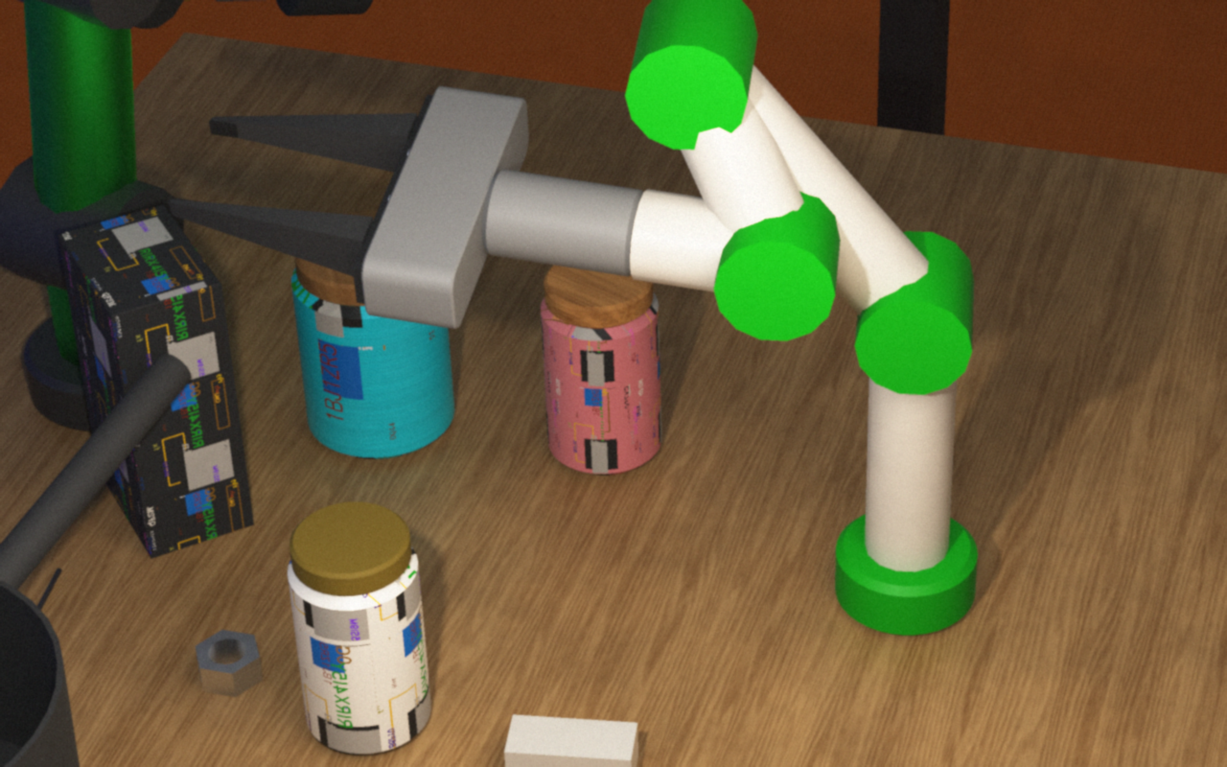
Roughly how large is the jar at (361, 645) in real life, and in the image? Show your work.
Physical size ~ 13.3 cm
Opposite edges: (344, 502), (375, 752)
Size in the image = sqrt((375 - 344)**2 + (752 - 502)**2) = 252 px
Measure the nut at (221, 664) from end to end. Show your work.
Physical size ~ 3.2 cm
Opposite edges: (198, 668), (259, 658)
Size in the image = sqrt((259 - 198)**2 + (668 - 658)**2) = 62 px
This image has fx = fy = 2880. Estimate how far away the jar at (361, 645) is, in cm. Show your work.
Distance = focal length * physical size / size in the image = 2880 * 13.3 / 252 = 152.0 cm
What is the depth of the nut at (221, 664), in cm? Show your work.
Distance = focal length * physical size / size in the image = 2880 * 3.2 / 62 = 148.6 cm
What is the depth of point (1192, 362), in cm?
175.3
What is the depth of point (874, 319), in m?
1.44
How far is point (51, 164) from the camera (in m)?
1.65
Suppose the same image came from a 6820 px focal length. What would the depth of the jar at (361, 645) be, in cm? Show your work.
Distance = focal length * physical size / size in the image = 6820 * 13.3 / 252 = 359.9 cm
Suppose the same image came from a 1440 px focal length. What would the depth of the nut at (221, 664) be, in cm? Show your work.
Distance = focal length * physical size / size in the image = 1440 * 3.2 / 62 = 74.3 cm
